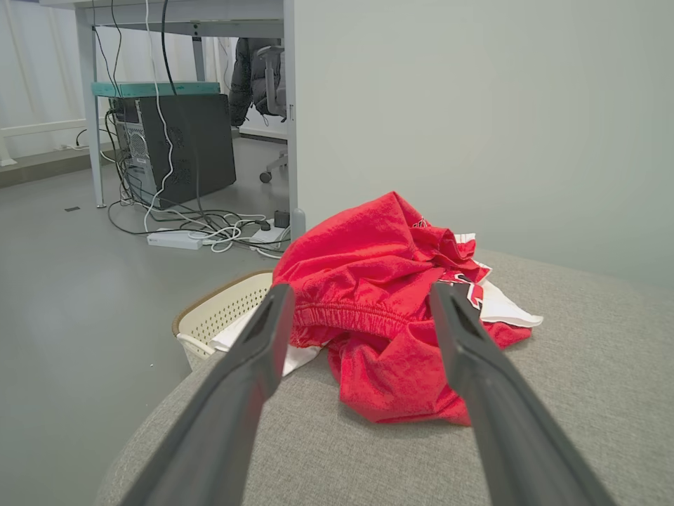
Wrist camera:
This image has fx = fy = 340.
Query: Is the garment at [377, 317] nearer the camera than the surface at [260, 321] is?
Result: No
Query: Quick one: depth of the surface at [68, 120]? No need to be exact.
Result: Estimated at 212 cm.
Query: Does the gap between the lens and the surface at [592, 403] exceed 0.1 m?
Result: Yes
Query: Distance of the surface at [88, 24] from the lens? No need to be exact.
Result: That's 127 cm.
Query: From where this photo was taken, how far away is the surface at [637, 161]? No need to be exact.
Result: Around 58 cm.
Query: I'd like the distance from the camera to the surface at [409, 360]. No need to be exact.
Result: The camera is 21 cm from the surface at [409, 360].
